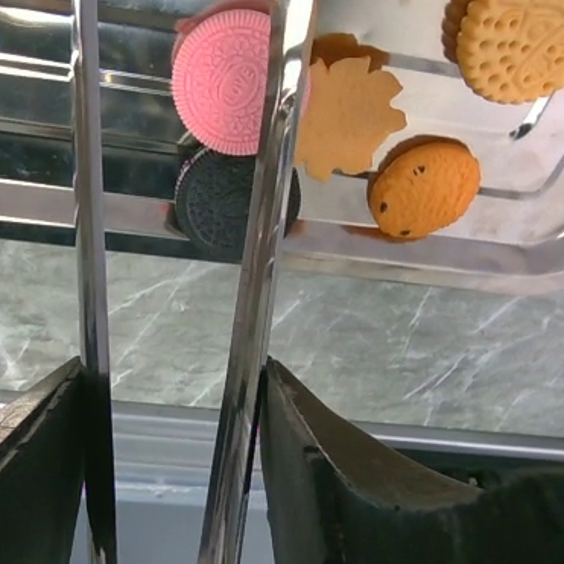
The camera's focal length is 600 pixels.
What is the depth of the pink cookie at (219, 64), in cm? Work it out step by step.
True span ~ 4.2 cm
Opposite edges: (214, 148), (223, 12)
Apparent span = sqrt((223 - 214)**2 + (148 - 12)**2) = 136 px
Depth = focal length * true span / apparent span = 600 * 4.2 / 136 = 18.5 cm
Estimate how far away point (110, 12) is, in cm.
18.9
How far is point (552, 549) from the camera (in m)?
0.032
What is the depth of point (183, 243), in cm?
24.1
